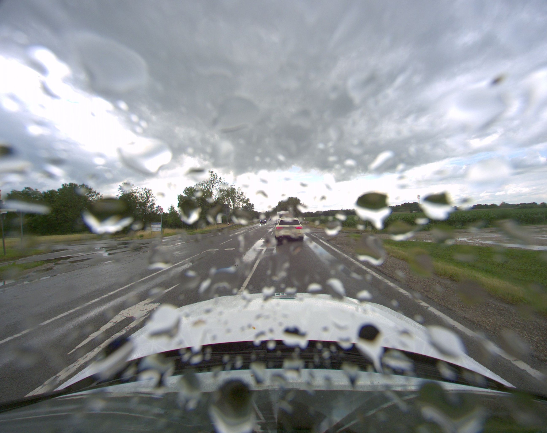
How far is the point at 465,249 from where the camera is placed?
10275 millimetres

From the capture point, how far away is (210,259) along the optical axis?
7603 mm

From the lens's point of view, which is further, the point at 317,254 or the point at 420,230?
the point at 420,230

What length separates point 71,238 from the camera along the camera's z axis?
3228 centimetres

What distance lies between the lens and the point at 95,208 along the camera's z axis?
46482mm

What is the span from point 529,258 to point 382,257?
5.83m

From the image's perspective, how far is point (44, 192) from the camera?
43.0 m

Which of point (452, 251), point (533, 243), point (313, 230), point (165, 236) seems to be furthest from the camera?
point (165, 236)

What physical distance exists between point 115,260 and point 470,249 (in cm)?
1655

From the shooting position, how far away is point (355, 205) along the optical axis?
49.4ft

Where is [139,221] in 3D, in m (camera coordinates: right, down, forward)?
(-30.03, 1.22, 44.62)

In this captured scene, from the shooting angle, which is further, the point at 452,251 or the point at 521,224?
the point at 521,224

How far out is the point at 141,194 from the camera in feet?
156

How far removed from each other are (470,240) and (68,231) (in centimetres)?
6478

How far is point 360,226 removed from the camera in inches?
1075

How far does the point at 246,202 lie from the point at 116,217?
30.1m

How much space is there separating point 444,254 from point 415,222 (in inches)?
679

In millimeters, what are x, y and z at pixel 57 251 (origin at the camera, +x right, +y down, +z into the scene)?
(-15132, 2434, 14065)

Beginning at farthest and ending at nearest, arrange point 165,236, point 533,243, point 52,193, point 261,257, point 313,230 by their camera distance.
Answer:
point 52,193
point 165,236
point 313,230
point 533,243
point 261,257

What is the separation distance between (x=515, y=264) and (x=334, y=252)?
640 cm

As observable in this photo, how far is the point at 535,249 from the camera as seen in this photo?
31.5 feet

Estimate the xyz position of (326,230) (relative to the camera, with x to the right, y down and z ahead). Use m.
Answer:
(5.36, 1.63, 22.39)
